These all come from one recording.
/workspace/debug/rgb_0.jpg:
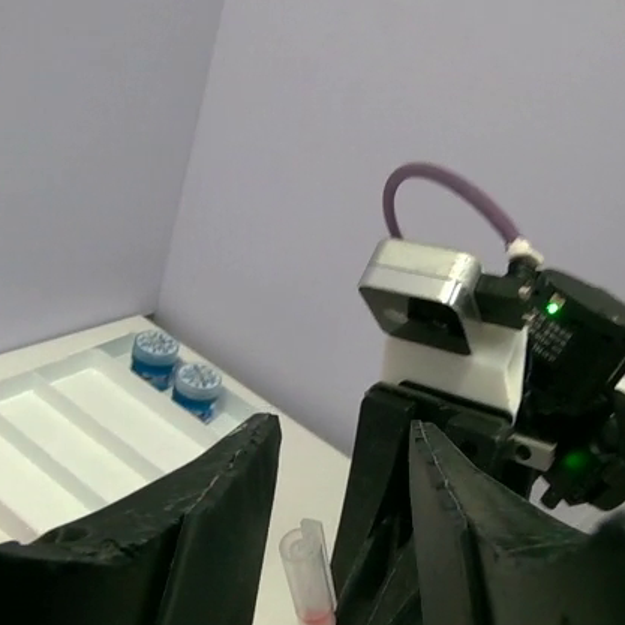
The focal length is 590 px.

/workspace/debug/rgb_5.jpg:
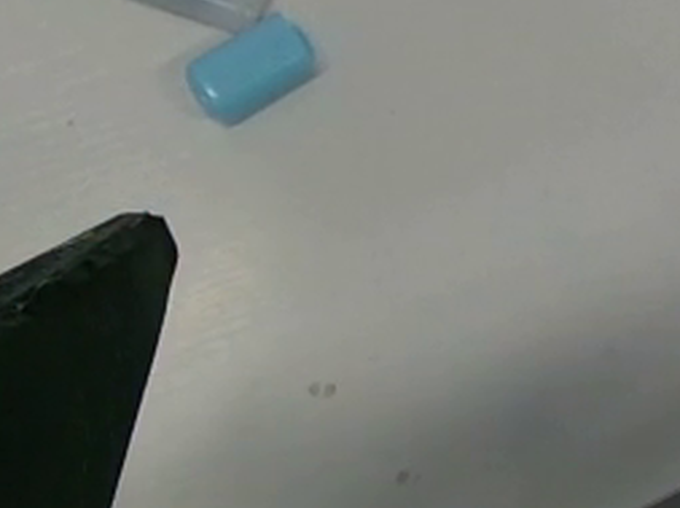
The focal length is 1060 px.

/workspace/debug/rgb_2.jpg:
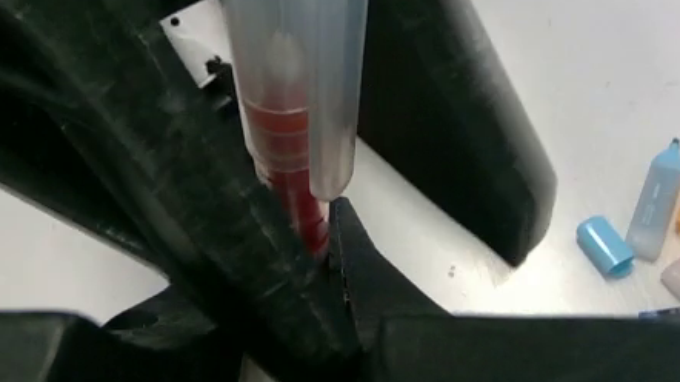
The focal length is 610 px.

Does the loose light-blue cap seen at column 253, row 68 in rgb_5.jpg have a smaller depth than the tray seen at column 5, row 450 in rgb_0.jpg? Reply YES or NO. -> YES
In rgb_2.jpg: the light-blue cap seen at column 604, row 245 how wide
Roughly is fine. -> 1 in
